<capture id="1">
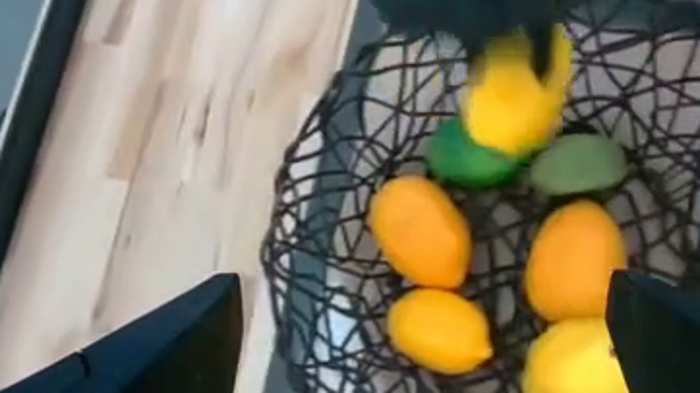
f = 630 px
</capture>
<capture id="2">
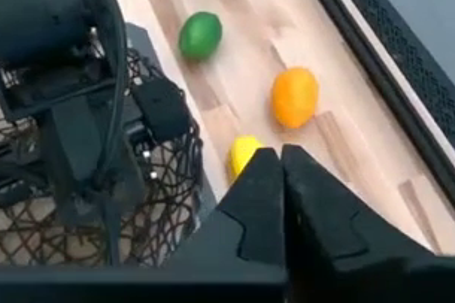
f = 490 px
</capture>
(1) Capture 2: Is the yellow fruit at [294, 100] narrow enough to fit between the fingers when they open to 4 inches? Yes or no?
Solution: yes
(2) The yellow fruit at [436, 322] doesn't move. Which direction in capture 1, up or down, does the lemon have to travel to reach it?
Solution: up
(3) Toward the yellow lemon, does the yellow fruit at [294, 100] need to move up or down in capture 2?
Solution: down
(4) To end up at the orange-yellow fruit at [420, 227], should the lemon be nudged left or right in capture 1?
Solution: left
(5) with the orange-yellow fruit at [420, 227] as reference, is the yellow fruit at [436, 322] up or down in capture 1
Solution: down
